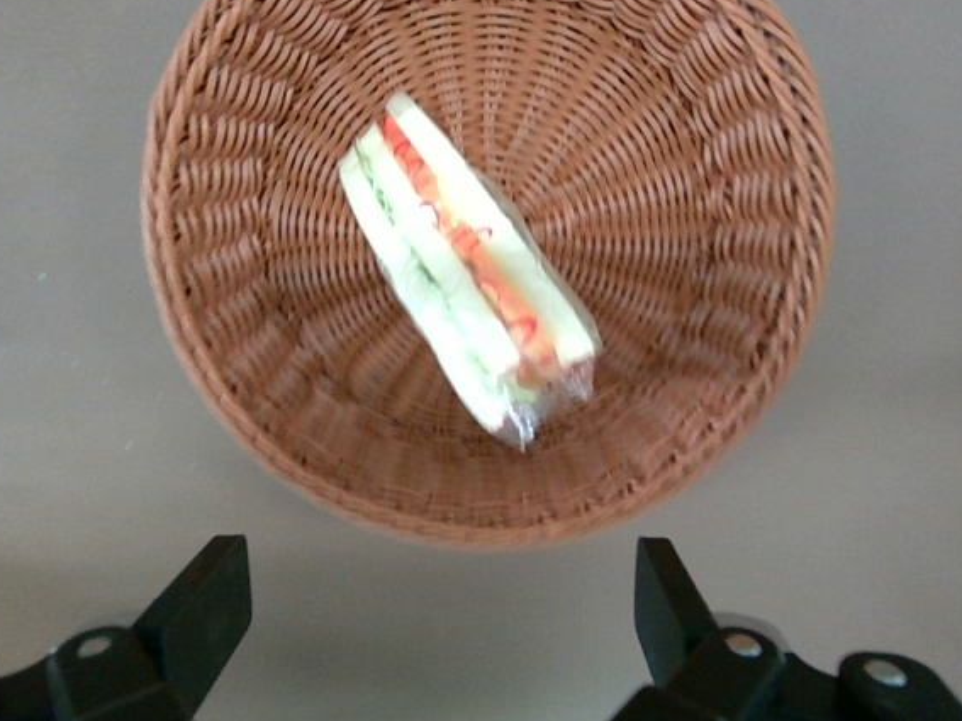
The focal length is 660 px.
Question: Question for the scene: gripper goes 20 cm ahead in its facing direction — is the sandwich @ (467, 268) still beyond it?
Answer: no

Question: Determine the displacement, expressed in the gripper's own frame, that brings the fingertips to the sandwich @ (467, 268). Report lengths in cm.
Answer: 0.2 cm to the right, 6.3 cm up, 8.8 cm forward

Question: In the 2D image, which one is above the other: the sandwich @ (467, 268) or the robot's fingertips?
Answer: the sandwich @ (467, 268)

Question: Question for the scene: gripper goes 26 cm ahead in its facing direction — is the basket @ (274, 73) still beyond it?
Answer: no

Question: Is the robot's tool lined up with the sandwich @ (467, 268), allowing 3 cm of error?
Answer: no

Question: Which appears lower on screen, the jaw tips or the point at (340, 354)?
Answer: the jaw tips

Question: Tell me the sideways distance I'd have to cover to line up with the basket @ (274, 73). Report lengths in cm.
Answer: 8.5 cm to the left

